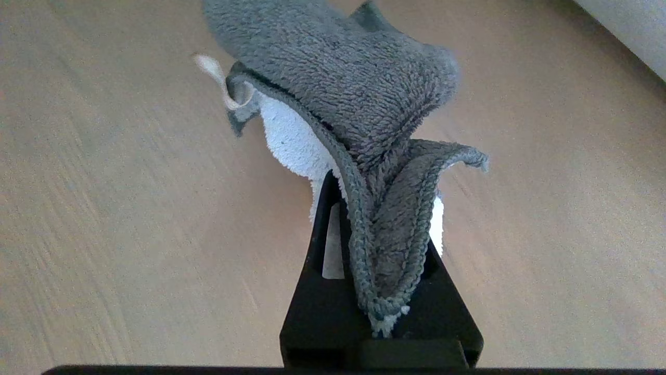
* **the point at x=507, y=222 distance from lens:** 28 centimeters
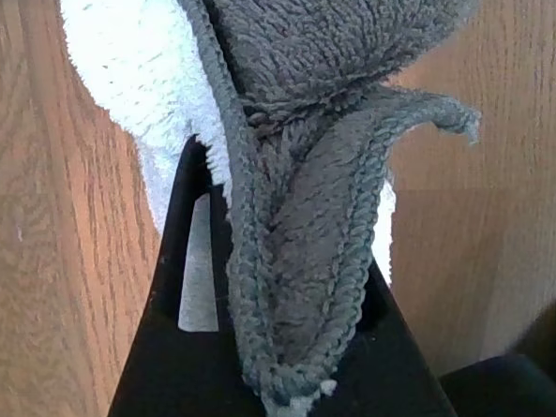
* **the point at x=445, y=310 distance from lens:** 55 centimeters
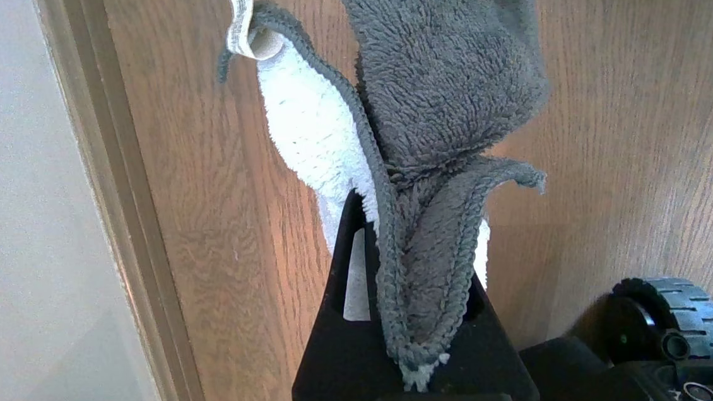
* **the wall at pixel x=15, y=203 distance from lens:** 33 centimeters
